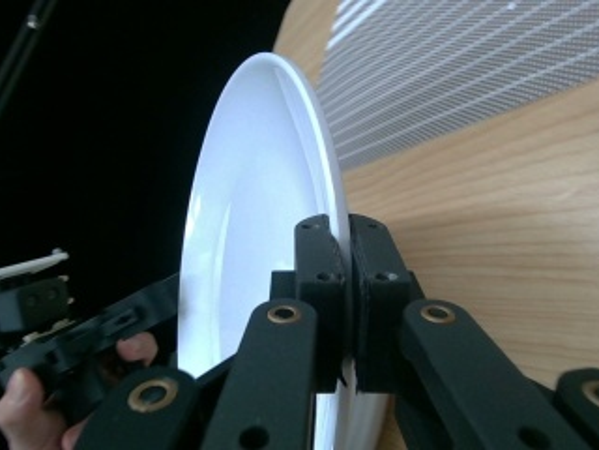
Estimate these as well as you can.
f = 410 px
The range from the camera to the spot at pixel (244, 137) is 22cm.
Of the spot at pixel (45, 334) and the spot at pixel (283, 165), the one sitting further away is the spot at pixel (45, 334).
The direct distance between the spot at pixel (244, 137) and the spot at pixel (407, 100) works out to 11cm.
